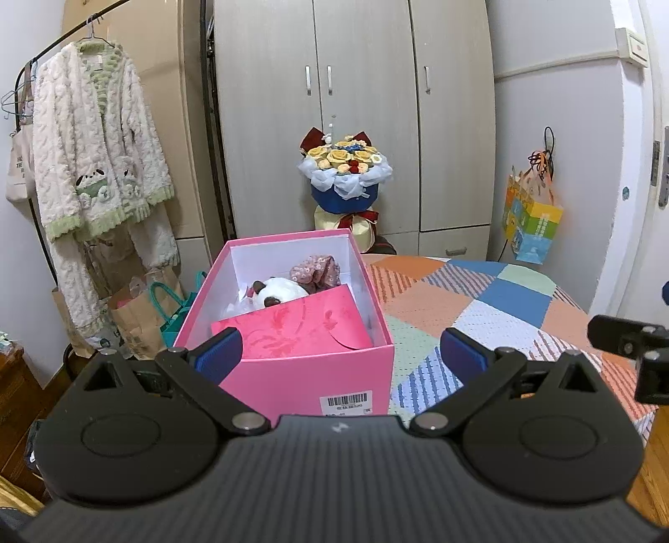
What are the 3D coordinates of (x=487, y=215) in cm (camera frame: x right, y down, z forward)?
(63.7, -17.8, 121.5)

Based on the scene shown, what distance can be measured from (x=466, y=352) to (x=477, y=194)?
1.219 m

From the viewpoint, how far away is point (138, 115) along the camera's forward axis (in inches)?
33.36

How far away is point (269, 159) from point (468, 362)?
103.2 cm

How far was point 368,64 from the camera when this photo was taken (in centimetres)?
92.5

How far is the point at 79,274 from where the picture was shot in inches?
27.64

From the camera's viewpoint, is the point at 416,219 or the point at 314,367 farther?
the point at 416,219

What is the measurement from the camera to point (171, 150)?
104.9cm

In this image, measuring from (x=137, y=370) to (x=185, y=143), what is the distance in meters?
1.201

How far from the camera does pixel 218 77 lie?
88.0 centimetres

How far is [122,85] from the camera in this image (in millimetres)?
764

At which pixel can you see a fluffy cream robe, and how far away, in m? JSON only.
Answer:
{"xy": [96, 167], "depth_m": 0.692}

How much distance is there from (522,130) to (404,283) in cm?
84.0

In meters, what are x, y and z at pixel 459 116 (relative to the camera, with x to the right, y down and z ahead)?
(0.459, -0.532, 1.030)

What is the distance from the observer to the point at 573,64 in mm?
565

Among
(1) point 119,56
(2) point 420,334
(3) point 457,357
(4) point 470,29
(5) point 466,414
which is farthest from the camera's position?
(4) point 470,29

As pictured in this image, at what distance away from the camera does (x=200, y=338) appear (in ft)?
1.044

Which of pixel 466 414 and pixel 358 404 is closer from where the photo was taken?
pixel 466 414
